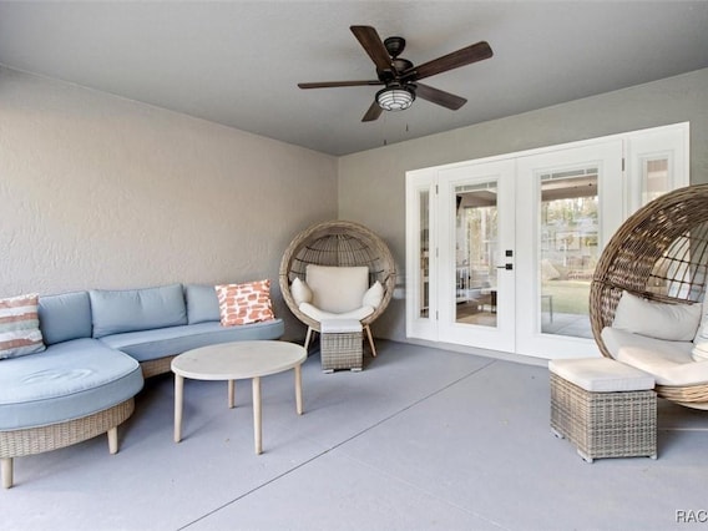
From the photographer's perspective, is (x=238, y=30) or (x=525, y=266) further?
(x=525, y=266)

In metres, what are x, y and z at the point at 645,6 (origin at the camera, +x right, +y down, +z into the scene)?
(1.65, -1.47, 2.08)

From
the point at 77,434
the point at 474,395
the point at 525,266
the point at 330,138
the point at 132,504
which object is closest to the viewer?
the point at 132,504

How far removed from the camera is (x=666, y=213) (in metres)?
2.79

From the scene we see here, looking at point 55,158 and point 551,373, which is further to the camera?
point 55,158

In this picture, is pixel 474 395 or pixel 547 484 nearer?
pixel 547 484

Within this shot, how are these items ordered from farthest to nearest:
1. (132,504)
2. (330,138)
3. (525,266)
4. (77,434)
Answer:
(330,138), (525,266), (77,434), (132,504)

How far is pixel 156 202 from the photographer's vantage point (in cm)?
366

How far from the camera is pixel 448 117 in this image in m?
3.85

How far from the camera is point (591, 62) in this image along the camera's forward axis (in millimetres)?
2707

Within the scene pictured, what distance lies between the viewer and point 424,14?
2.18 m

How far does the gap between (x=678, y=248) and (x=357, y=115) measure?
3.07 metres

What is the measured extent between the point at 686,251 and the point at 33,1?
469 cm

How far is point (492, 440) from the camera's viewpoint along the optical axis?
2.21 meters

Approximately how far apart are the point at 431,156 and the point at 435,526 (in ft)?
12.5

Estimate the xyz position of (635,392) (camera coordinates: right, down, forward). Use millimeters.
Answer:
(1497, 672, 1948)

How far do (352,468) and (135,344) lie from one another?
1877mm

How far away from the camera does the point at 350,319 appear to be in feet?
12.3

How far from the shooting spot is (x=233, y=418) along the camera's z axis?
2583 mm

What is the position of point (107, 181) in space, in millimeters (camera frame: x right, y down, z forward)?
(-2124, -730, 3362)

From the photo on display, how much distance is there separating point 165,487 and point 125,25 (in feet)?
8.54

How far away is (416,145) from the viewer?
458 centimetres

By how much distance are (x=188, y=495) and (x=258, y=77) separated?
9.26 ft
